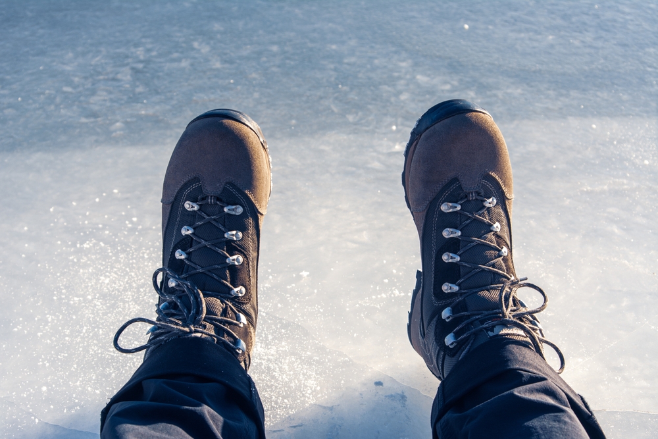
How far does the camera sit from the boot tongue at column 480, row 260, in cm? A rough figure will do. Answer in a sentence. The distance from the camera to the boot tongue at column 480, row 260 is 60 cm.
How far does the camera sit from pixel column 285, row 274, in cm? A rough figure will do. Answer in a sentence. The distance from the camera to pixel column 285, row 274 is 66 cm.
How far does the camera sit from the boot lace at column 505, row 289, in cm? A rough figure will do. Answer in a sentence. The distance from the camera to the boot lace at column 505, row 289 is 54 cm.
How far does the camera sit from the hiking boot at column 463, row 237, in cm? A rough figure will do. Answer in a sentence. The distance from the camera to the hiking boot at column 463, row 237 is 61 cm.
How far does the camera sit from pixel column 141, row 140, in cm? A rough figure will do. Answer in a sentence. The distance from the camera to pixel column 141, row 140 is 78 cm.
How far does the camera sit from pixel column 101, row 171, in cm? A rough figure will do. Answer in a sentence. The distance from the camera to pixel column 101, row 171 is 74 cm.
